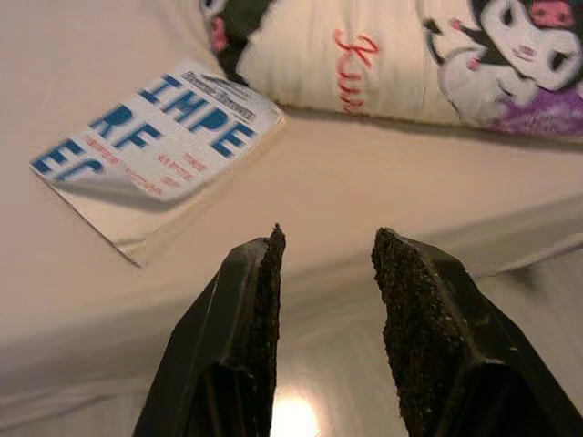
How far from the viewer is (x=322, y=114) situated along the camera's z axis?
0.414m

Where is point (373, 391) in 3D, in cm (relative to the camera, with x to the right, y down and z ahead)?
(15.3, 35.0, 71.6)

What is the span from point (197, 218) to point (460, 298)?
12.14 inches

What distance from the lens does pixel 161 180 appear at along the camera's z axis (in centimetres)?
35.5

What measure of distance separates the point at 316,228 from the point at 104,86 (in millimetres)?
280

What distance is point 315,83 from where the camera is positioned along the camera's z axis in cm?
37.2

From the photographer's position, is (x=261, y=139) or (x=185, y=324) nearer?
(x=185, y=324)

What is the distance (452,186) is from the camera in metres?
0.395

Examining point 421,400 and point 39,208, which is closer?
point 421,400

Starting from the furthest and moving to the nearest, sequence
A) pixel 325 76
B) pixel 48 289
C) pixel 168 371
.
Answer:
pixel 325 76, pixel 48 289, pixel 168 371

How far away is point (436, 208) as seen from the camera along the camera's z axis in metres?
0.385

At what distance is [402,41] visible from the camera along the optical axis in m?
0.358

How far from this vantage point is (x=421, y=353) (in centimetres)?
7.2

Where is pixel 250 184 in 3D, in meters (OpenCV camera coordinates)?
(-0.045, -0.029, 0.372)

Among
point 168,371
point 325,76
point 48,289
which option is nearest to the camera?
point 168,371

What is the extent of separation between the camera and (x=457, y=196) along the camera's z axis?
39.3cm

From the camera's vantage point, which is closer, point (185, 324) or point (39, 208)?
point (185, 324)

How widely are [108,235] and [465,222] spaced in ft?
1.169

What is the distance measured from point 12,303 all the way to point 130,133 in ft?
0.609

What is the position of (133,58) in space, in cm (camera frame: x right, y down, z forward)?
(-18.9, -18.0, 42.3)

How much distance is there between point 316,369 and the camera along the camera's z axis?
71.9 cm

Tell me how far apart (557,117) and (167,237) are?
0.414 m

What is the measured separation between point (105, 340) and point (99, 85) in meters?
0.270
